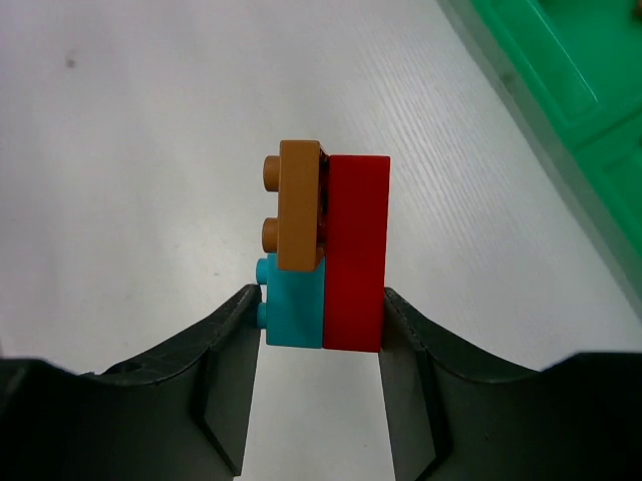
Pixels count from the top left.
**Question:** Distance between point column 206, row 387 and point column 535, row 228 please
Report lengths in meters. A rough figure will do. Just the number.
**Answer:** 0.24

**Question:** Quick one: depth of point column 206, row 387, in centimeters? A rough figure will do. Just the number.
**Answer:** 8

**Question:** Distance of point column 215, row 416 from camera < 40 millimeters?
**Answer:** no

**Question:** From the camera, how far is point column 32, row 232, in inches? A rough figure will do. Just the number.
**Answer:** 13

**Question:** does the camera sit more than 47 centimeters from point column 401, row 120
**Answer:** no

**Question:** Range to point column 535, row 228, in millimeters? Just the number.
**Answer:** 253

